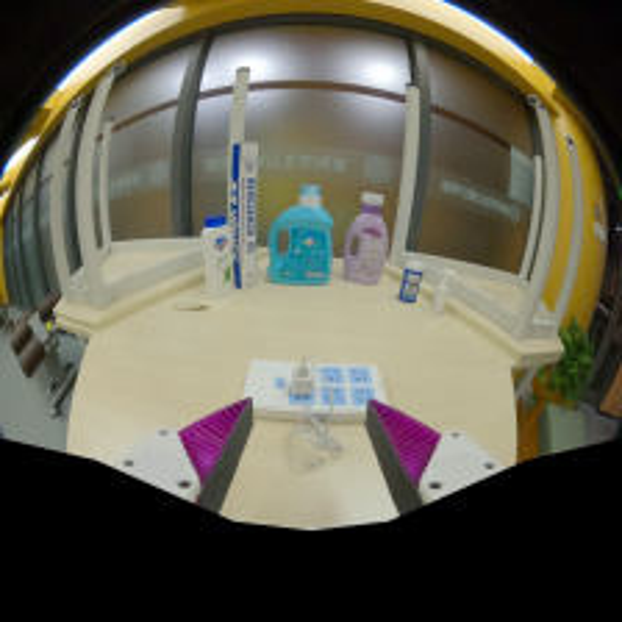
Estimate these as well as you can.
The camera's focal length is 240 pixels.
Query: how far away is the point at (195,167) from the camera in this shot
Report lengths in centimetres. Just the number.
Result: 83.2
Query: So how far away from us is the point at (456,451) in this picture (centimetres)? Just the number.
Result: 7.9
Query: camera to the point at (126,387) distance pls
Report lengths in centimetres. Just the number.
Result: 30.6
